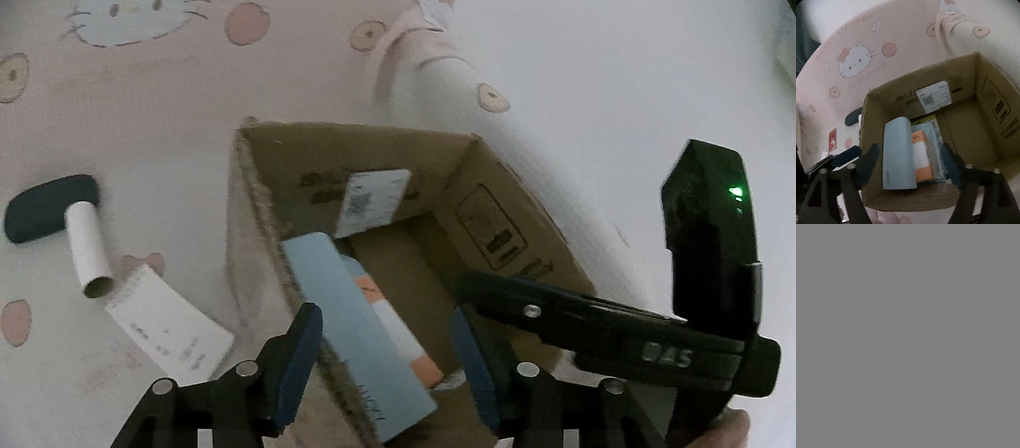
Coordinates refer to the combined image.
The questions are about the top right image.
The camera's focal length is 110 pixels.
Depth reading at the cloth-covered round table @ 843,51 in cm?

About 36.0 cm from the camera.

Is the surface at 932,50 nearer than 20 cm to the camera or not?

No.

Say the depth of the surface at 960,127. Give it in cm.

Estimated at 29.1 cm.

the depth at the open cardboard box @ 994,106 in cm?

Close to 18.0 cm.

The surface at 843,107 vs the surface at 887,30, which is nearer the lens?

The surface at 887,30, I think.

